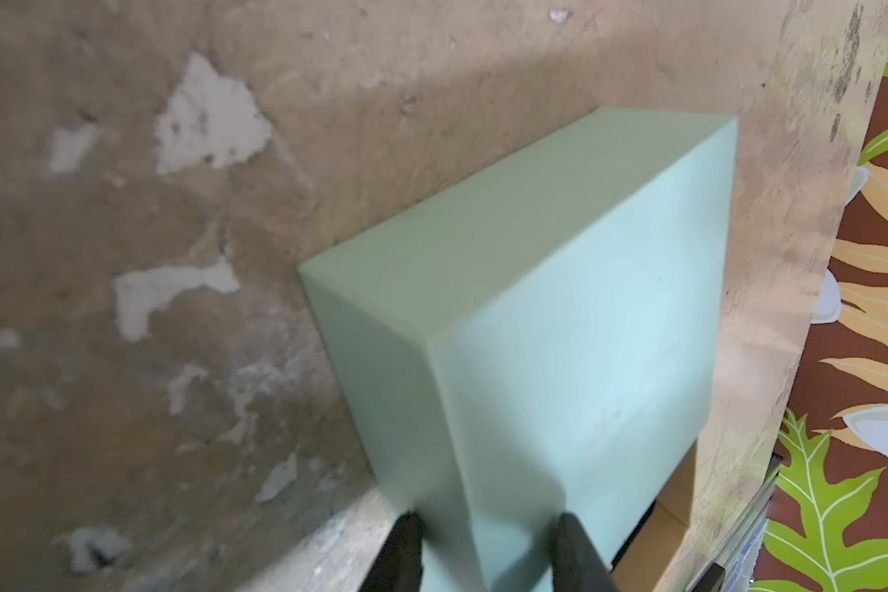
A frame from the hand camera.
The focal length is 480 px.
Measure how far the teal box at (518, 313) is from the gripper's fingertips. 53 millimetres
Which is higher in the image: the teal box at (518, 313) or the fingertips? the teal box at (518, 313)
